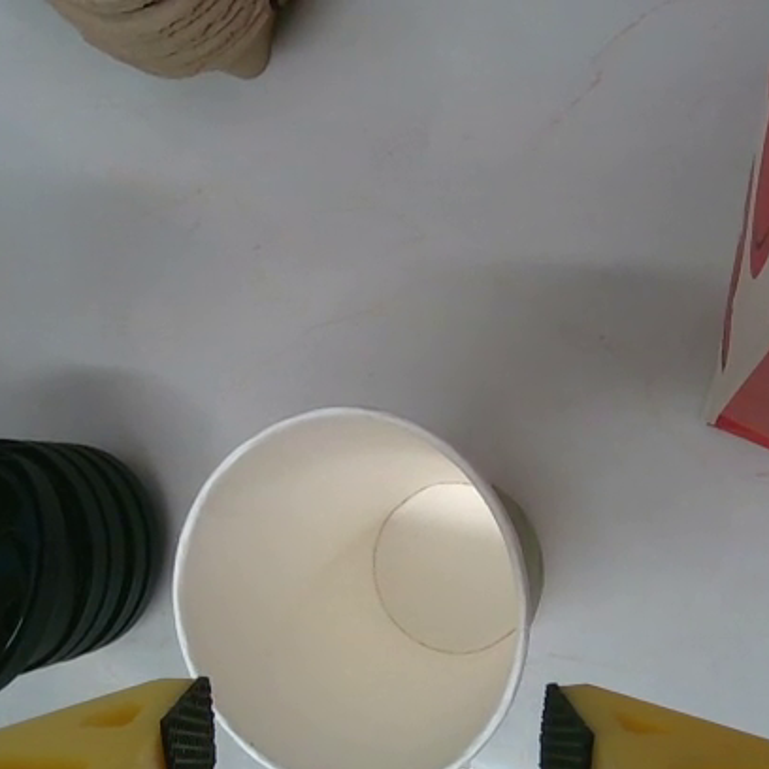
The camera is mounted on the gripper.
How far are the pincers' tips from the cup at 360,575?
About 17.4 centimetres
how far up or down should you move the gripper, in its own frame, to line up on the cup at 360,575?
8.8 centimetres down
